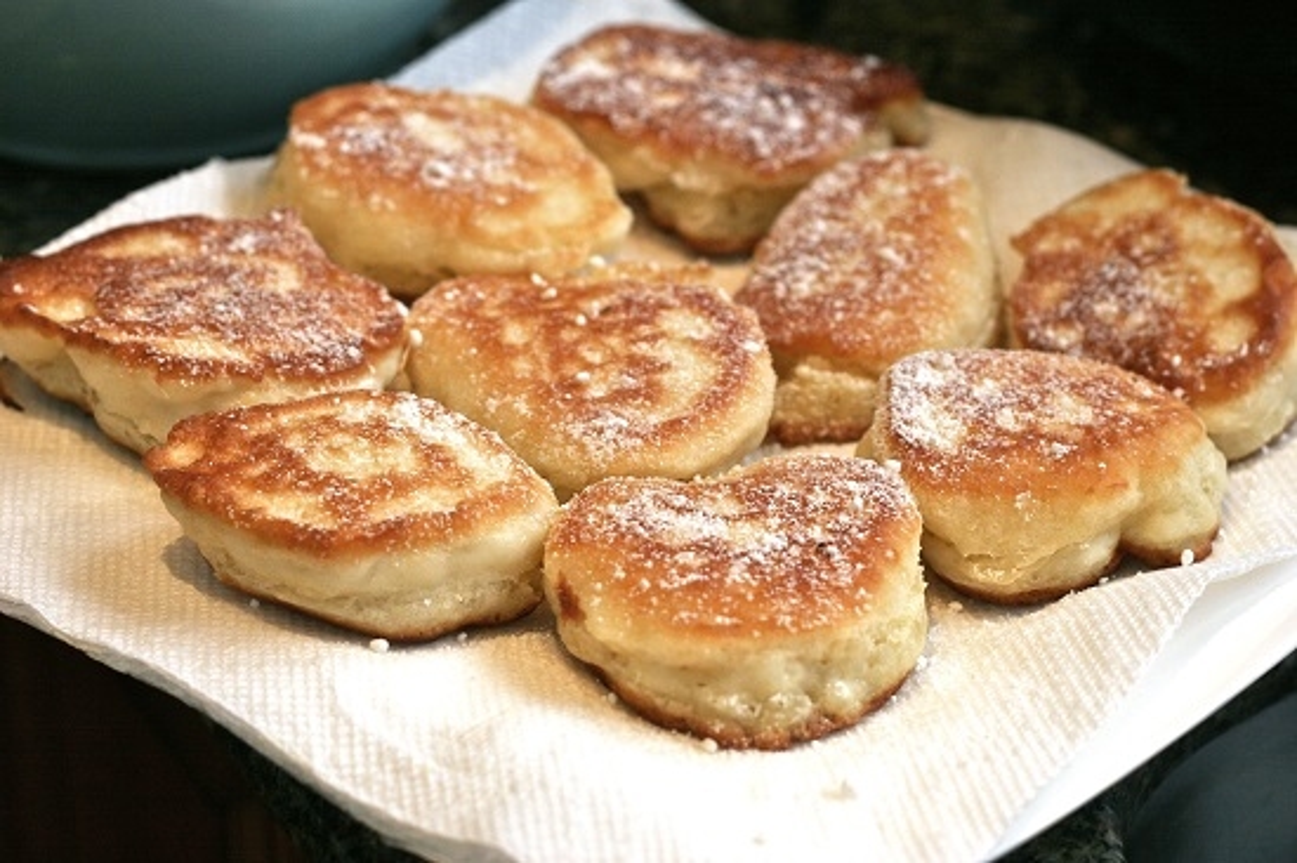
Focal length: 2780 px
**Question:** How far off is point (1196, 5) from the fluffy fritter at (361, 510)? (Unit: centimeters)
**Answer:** 26.1 centimeters

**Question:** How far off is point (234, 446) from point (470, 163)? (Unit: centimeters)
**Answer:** 12.8 centimeters

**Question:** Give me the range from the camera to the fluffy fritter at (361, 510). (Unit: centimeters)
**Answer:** 54.4 centimeters

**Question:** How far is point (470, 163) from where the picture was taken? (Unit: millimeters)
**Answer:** 663 millimeters

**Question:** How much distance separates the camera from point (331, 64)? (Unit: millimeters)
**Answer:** 700 millimeters

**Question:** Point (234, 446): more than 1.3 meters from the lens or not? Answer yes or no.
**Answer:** no

